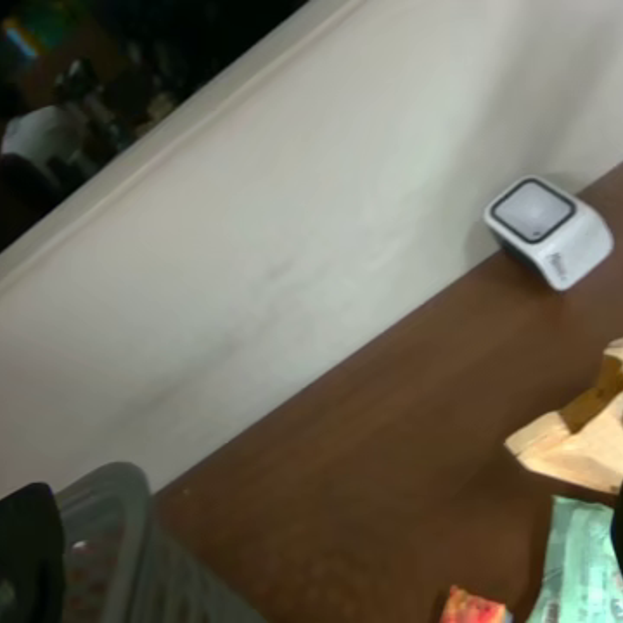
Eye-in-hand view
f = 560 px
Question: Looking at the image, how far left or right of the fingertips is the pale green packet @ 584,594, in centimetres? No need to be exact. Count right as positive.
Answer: +17

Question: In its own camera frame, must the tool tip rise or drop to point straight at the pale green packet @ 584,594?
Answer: down

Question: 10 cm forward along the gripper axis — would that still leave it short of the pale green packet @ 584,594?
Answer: yes

